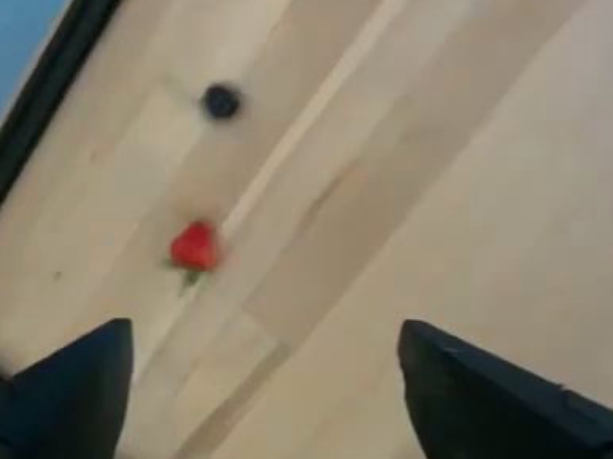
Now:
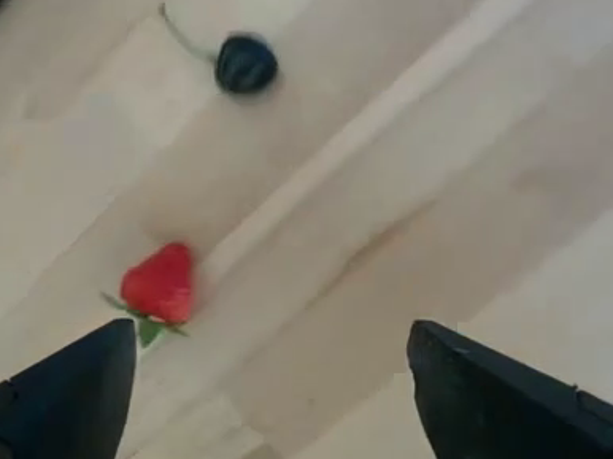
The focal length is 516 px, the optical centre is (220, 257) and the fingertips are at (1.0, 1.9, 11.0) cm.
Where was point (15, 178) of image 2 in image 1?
[90, 199]
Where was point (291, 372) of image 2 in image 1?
[287, 291]
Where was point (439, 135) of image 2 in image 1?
[348, 121]
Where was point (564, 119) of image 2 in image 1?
[424, 96]
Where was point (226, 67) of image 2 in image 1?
[210, 106]
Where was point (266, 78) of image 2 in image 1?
[233, 108]
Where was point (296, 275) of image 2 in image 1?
[278, 225]
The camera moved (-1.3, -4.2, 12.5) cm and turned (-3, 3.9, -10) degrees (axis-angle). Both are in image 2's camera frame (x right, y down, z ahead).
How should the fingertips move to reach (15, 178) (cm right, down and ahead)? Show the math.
Same point in image 1: (90, 199)
Lens distortion: small
With the camera's turn undone = (90, 199) rotated by (3, -3.9, 10) degrees = (66, 145)
Shift in x = 66 - 15 = 51 px
Pixels from centre = 66 - 220 = -154 px
Depth = (focal length * move right - pixels from centre * move ahead) / shift = (516 * (-1.3) - (-154) * 12.5) / 51 = (-670.8 - (-1925)) / 51 = 1254.2 / 51 = 24.6 cm
Right of the camera = (x - centre x) * depth / focal length = (15 - 220) * 24.6 / 516 = -9.8 cm
Down from the camera = (y - centre y) * depth / focal length = (178 - 257) * 24.6 / 516 = -3.8 cm
Offset = (right, down, depth) - fingertips = (-9.8, -3.8, 24.6) - (1.0, 1.9, 11.0) = (-10.8, -5.7, 13.6) cm
Would closing now pinch that exact spot? no
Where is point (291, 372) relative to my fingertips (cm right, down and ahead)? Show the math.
Same point in image 1: (287, 291)
Lens distortion: small
With the camera's turn undone = (287, 291) rotated by (3, -3.9, 10) degrees = (247, 272)
Shift in y = 272 - 372 = -100 px
Pixels from centre = 272 - 257 = 15 px
Depth = (focal length * move down - pixels from centre * move ahead) / shift = (516 * (-4.2) - 15 * 12.5) / (-100) = (-2167.2 - 187.5) / (-100) = -2354.7 / (-100) = 23.5 cm
Right of the camera = (x - centre x) * depth / focal length = (291 - 220) * 23.5 / 516 = 3.2 cm
Down from the camera = (y - centre y) * depth / focal length = (372 - 257) * 23.5 / 516 = 5.2 cm
Offset = (right, down, depth) - fingertips = (3.2, 5.2, 23.5) - (1.0, 1.9, 11.0) = (2.2, 3.3, 12.5) cm
Would closing now pinch that exact spot? no
